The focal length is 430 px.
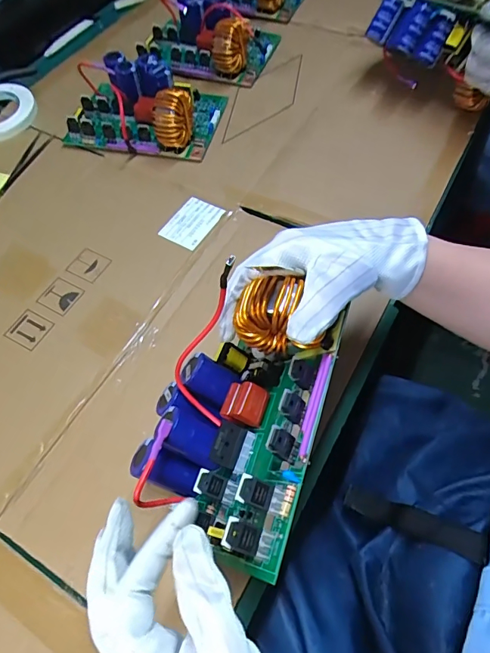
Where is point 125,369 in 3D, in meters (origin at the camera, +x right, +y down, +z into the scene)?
(-0.114, 0.041, 0.410)

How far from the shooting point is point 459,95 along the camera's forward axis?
1.793ft

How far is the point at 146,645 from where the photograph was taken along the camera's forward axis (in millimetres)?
198

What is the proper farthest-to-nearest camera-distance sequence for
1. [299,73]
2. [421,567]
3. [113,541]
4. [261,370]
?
[299,73] → [421,567] → [261,370] → [113,541]

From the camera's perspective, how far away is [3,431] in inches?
15.26

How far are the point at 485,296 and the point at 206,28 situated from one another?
1.868 feet

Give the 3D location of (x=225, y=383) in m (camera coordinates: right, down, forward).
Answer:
(-0.015, 0.045, 0.340)

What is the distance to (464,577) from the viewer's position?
0.341 meters

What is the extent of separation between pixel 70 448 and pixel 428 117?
0.573 metres

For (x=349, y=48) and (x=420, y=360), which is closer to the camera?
(x=349, y=48)

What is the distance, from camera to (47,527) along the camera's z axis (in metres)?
0.349

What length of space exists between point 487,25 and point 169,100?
34.7 cm

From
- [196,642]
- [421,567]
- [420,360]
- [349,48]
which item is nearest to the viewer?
[196,642]

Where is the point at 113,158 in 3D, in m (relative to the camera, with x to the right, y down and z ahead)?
(-0.172, -0.220, 0.560)

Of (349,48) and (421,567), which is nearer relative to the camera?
(421,567)

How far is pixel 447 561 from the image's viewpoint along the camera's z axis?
1.165 feet

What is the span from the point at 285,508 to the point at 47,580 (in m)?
0.212

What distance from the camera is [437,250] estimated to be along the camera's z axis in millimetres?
339

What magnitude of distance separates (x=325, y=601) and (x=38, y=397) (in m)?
0.316

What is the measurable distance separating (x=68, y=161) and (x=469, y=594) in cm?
63.2

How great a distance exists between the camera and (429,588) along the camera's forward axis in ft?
1.149

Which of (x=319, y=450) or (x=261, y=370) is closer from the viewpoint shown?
(x=261, y=370)

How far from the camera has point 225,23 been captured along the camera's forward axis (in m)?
0.571
